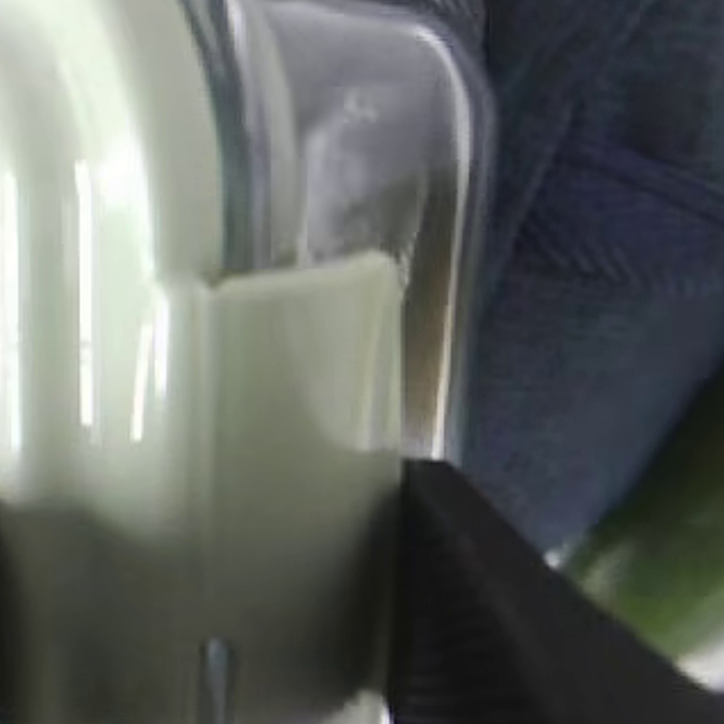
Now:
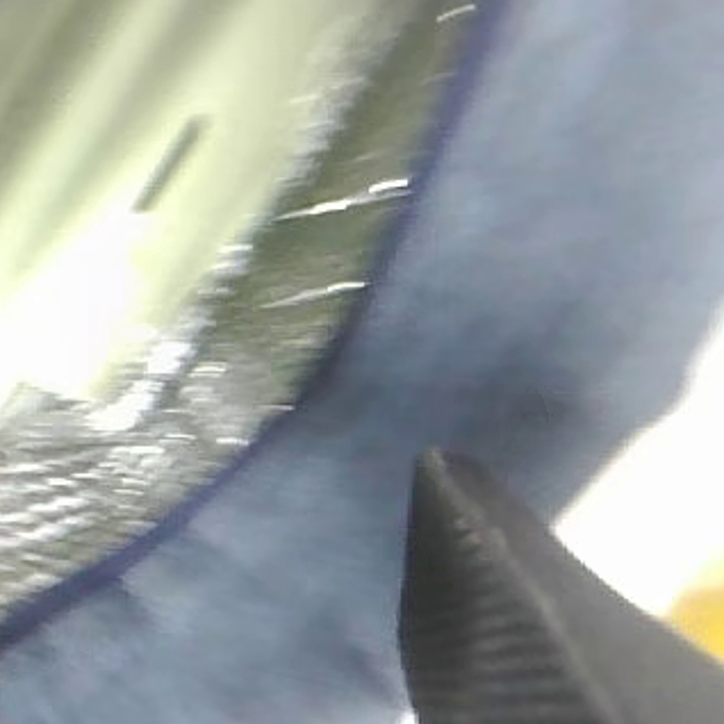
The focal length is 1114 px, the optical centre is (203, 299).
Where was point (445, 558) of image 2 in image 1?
on the gripper
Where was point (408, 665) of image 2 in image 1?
on the gripper
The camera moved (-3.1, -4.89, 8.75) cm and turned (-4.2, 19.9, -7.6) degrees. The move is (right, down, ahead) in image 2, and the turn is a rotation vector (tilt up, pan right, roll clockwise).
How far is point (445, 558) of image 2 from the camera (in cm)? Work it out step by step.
Match in image 1: it moves with the camera, so can't triangulate
Depth ~ 10.4 cm
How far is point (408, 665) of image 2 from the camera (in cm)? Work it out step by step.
Match in image 1: it moves with the camera, so can't triangulate
Depth ~ 11.8 cm
